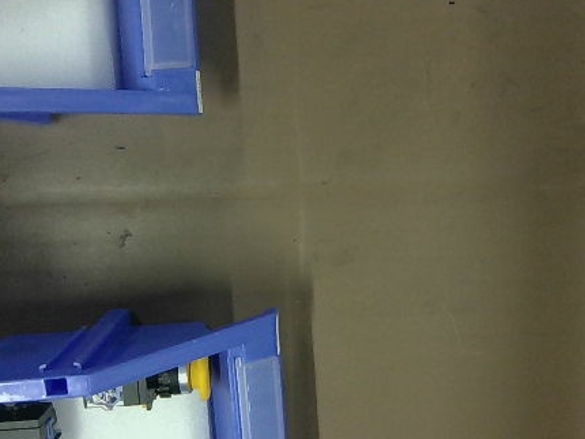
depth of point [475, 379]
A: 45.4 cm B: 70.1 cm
A
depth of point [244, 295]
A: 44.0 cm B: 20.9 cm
A
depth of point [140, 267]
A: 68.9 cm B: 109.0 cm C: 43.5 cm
C
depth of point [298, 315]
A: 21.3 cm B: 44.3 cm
B
